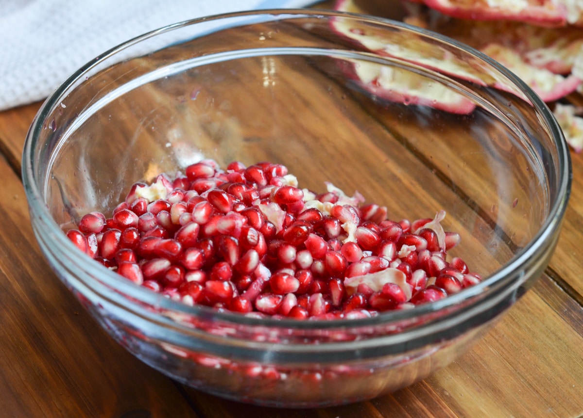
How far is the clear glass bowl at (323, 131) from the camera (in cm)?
52.1
